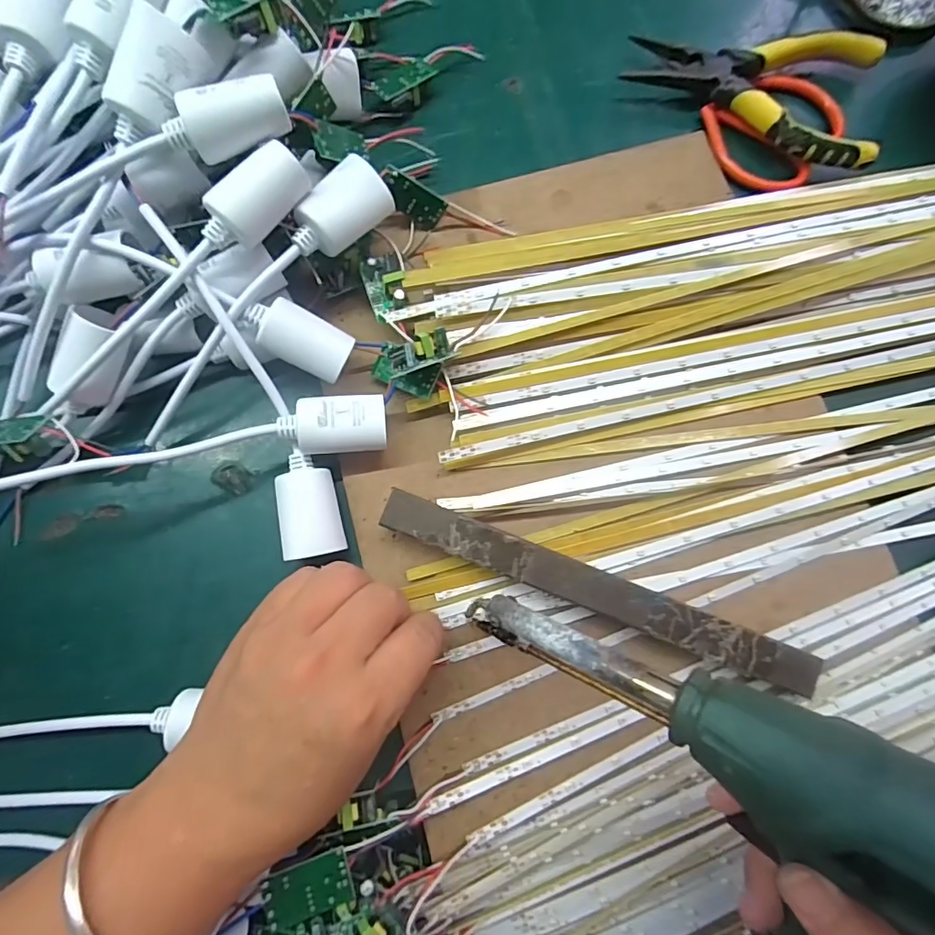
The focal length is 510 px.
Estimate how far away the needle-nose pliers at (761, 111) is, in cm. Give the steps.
Edges: (629, 39), (884, 55)
True size across the line of sight ≈ 15.5 cm
Size in pixels = √((884 - 629)² + (55 - 39)²) = 256 px
Depth = focal length · true size / size in pixels = 510 · 15.5 / 256 = 30.9 cm
